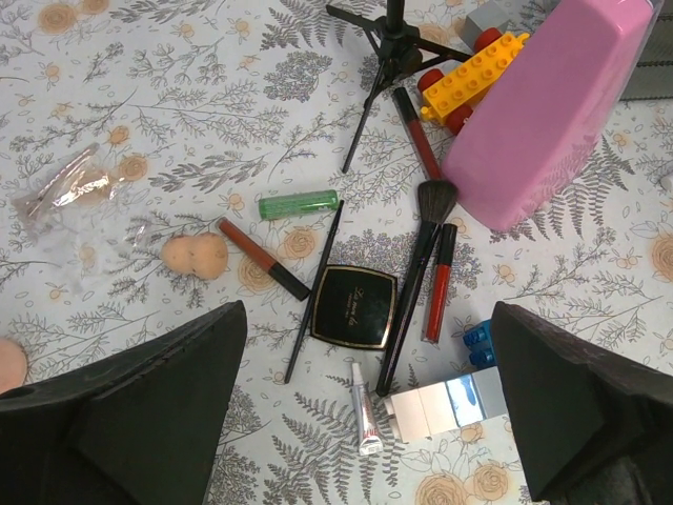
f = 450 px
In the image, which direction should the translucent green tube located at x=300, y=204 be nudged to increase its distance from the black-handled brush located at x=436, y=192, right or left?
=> Left.
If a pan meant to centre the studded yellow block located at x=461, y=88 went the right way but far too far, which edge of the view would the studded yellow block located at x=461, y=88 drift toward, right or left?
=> Left.
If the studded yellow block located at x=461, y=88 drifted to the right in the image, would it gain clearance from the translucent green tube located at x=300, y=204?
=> Yes.
